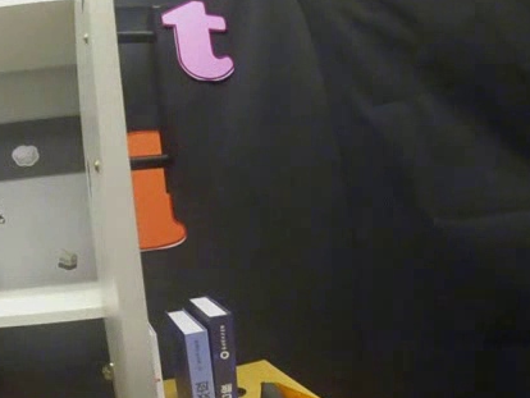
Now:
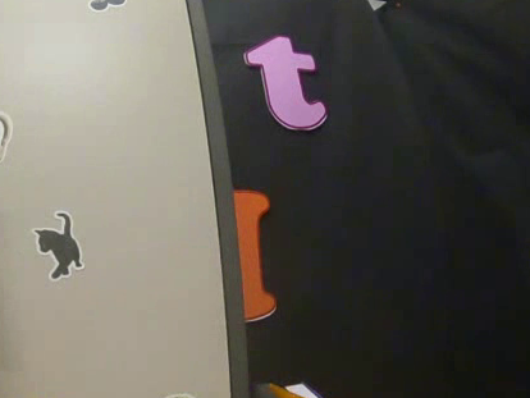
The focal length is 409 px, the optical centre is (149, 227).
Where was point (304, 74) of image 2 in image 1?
[214, 33]
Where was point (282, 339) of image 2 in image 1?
[181, 267]
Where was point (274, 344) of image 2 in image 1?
[184, 272]
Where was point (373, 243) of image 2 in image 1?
[274, 183]
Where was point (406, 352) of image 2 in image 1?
[313, 284]
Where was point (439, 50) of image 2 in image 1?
[346, 14]
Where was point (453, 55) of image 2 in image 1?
[359, 18]
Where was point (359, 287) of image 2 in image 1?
[262, 221]
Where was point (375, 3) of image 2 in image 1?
out of view
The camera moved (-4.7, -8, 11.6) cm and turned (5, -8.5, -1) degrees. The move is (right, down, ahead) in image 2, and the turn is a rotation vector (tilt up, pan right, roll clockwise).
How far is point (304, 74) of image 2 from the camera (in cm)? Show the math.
Match in image 1: (214, 33)
Lens distortion: too large to triangulate
Depth by eye ~ 91.6 cm
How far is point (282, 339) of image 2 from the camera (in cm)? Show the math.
Match in image 1: (181, 267)
Lens distortion: too large to triangulate
Depth by eye ~ 84.9 cm
